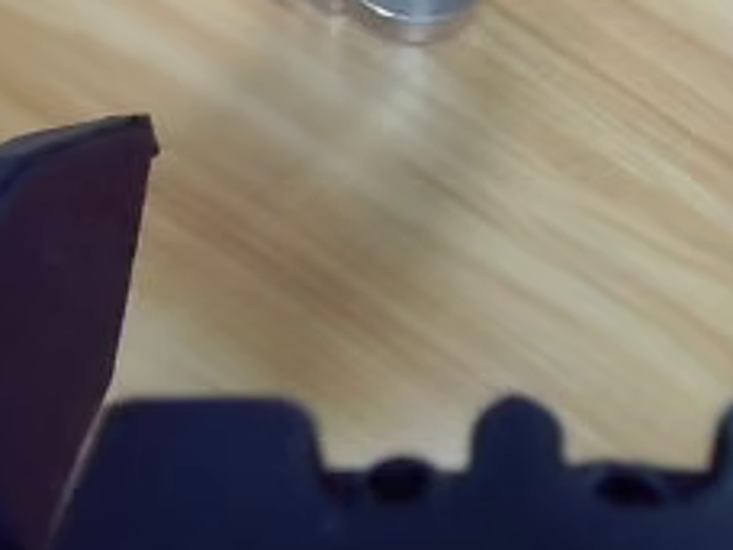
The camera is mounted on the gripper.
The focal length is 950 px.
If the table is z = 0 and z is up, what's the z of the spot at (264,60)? 0.0 inches
